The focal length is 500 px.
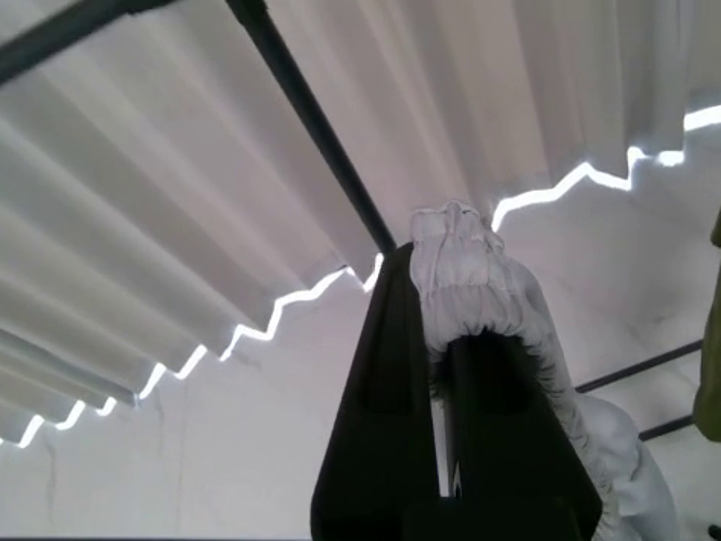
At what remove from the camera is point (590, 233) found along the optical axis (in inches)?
53.50

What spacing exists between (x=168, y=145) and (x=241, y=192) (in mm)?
213

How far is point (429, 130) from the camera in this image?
4.188 feet

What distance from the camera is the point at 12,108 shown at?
1.03m

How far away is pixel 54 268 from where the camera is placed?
1300mm

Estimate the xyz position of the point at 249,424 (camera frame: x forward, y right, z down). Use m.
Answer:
(1.460, -0.326, 0.452)

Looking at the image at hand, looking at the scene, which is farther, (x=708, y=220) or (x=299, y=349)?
(x=299, y=349)

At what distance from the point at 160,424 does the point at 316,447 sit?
59.5 cm

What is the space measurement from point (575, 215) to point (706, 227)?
1.076 feet

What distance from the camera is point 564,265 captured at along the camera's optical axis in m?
1.33

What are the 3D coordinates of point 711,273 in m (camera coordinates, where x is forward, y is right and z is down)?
(1.146, 0.844, 0.007)

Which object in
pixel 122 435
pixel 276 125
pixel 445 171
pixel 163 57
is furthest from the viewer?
pixel 122 435

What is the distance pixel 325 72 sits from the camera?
1.13m

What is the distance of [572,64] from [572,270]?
1.731ft

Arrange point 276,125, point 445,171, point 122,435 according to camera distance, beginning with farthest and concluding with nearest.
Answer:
point 122,435 > point 445,171 > point 276,125

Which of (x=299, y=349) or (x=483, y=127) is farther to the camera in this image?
(x=299, y=349)

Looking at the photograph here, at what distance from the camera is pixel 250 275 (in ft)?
5.11

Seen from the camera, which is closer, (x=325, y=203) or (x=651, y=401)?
(x=651, y=401)

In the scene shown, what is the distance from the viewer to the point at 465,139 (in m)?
1.32

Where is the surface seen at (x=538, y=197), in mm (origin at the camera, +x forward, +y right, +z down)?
(1503, 550, -226)

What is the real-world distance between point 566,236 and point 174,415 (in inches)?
52.20

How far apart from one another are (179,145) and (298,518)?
3.145 feet

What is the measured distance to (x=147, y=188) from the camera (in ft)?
4.10
